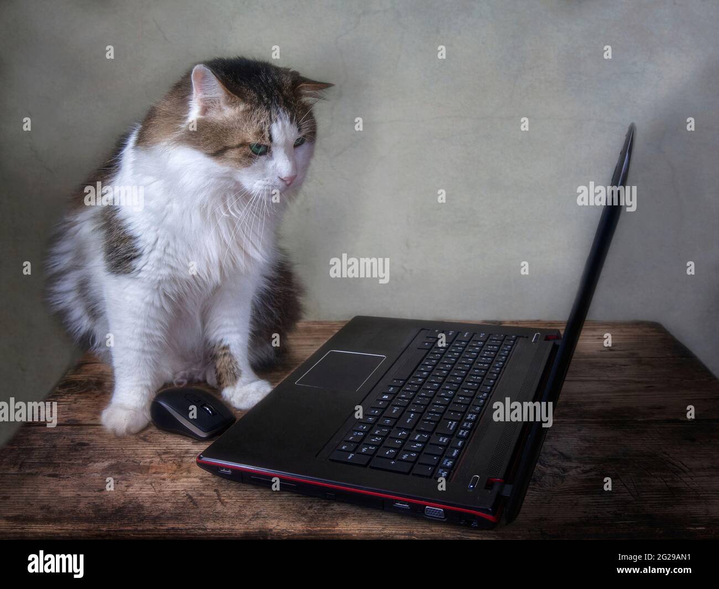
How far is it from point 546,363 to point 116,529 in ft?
2.38

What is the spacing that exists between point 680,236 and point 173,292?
3.83 feet

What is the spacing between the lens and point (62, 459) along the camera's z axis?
857mm

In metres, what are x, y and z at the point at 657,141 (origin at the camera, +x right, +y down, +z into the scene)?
(0.69, -0.35, 1.35)

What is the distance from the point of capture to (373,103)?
4.35ft

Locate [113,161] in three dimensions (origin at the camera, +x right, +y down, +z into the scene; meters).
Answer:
(-0.45, -0.24, 1.07)

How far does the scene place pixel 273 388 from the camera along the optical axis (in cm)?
99

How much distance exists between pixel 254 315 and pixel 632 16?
1038mm

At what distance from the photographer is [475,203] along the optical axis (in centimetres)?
141

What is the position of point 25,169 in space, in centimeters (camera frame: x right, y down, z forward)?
(-67, -25, 118)

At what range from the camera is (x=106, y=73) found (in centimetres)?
120

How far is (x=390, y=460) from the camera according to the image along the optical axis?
0.74 meters

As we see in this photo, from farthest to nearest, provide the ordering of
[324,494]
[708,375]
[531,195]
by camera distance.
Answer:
1. [531,195]
2. [708,375]
3. [324,494]

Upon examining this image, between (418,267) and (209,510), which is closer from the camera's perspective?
(209,510)

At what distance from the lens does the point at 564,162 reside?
137cm

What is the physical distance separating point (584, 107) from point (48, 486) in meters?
1.27

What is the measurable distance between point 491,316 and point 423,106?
1.80 feet

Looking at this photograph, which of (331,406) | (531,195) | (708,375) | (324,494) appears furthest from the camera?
(531,195)

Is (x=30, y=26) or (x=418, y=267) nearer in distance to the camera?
(x=30, y=26)

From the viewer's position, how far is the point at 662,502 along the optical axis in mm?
735

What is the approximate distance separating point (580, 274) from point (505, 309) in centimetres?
20

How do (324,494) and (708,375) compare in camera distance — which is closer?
(324,494)

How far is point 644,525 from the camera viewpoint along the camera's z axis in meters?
0.69
